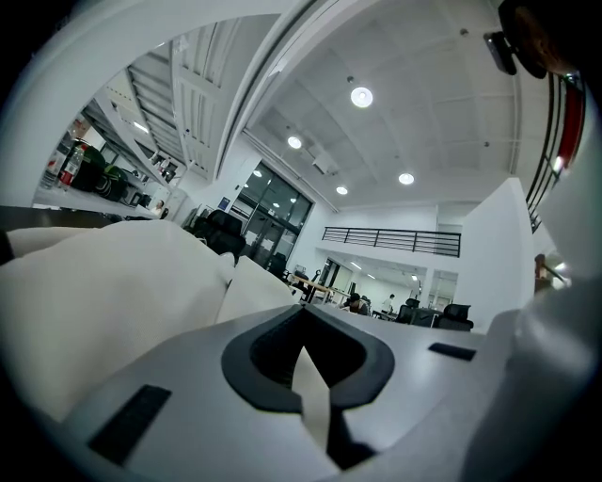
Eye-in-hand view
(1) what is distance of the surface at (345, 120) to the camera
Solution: Approximately 375.7 centimeters.
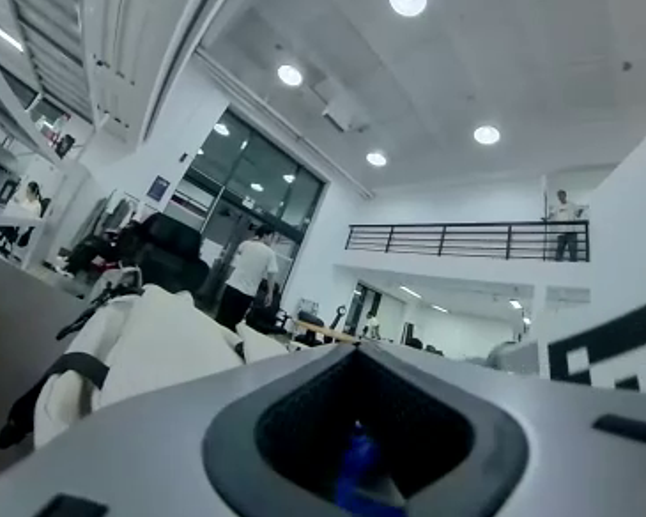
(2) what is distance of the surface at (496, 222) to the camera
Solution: Approximately 480.4 centimeters.
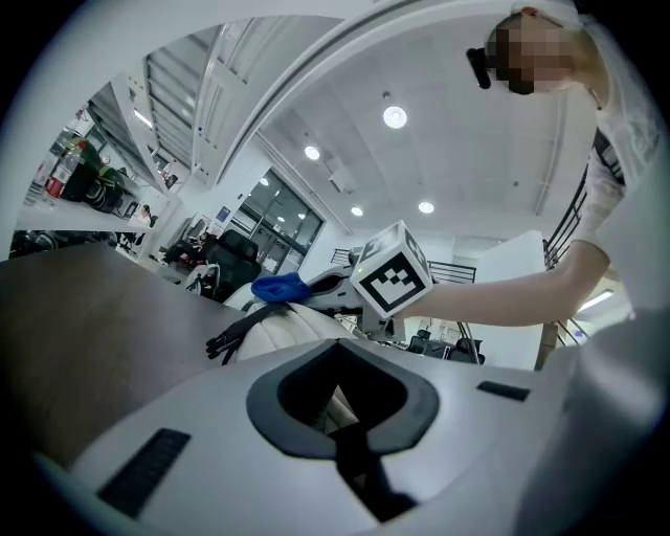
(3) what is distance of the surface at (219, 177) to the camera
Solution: Approximately 337.1 centimeters.
